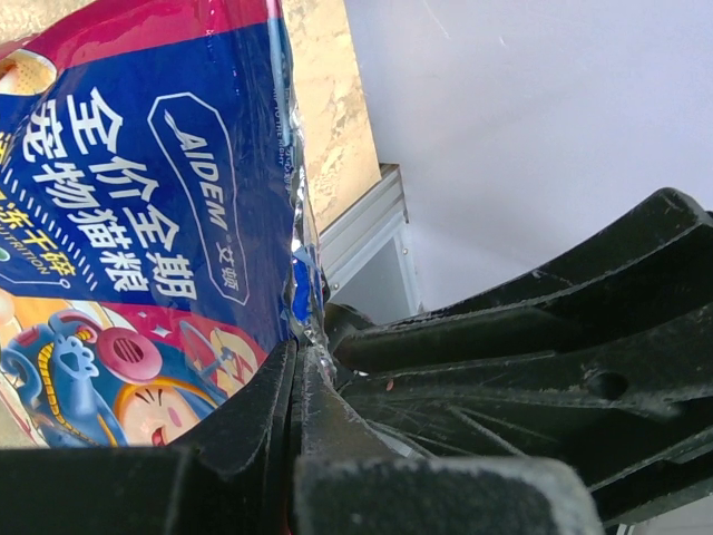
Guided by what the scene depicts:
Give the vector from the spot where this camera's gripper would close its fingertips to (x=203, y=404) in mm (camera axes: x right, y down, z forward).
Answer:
(-55, 40, 77)

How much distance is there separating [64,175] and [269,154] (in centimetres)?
9.0

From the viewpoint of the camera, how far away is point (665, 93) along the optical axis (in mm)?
462

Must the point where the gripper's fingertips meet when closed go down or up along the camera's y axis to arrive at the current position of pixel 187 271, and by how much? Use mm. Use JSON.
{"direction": "up", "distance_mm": 24}

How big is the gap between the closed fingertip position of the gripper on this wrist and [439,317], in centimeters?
5.3

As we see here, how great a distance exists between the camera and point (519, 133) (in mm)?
567

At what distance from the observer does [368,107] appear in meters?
0.662

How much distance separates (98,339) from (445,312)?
0.166 metres

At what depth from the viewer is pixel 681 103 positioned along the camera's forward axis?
0.461 meters

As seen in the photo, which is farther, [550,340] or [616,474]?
[550,340]

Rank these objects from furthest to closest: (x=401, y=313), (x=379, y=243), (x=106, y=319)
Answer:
(x=401, y=313) > (x=379, y=243) > (x=106, y=319)

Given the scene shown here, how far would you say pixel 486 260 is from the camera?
0.713 metres

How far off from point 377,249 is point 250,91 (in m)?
0.585

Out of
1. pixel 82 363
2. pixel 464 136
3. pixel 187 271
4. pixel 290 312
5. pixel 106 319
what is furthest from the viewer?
pixel 464 136

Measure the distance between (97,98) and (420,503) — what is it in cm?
16.0

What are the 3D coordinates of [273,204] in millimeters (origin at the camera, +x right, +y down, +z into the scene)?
(-24, -18, 133)

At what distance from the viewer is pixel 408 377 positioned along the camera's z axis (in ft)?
0.537

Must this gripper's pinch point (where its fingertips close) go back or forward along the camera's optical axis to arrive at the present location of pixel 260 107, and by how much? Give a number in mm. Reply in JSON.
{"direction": "back", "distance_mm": 23}

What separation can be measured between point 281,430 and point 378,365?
0.092 meters

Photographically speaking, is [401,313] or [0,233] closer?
[0,233]

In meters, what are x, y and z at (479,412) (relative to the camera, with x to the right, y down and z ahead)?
(0.037, 0.045, 0.149)

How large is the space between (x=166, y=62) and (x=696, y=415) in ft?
0.569

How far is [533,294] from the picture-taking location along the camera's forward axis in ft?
0.540

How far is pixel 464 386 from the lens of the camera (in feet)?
0.490

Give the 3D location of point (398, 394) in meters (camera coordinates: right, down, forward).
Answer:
(0.013, 0.041, 0.155)

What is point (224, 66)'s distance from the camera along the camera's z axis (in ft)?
0.419
